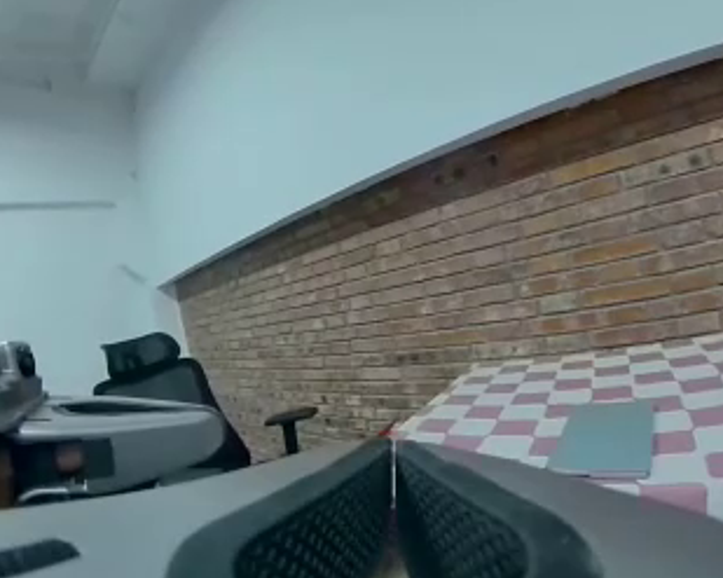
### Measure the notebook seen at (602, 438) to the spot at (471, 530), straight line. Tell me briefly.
Just about 572 mm.

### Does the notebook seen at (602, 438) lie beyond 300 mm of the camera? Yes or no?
yes

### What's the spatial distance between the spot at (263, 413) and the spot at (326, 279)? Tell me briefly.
It's about 1014 mm.

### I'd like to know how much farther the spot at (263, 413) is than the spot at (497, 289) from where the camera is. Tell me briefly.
The spot at (263, 413) is 982 mm farther back.

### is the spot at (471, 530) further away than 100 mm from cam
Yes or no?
no

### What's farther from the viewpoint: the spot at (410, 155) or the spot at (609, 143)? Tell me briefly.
Probably the spot at (410, 155).

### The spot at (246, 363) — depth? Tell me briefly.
It's 2048 mm away.

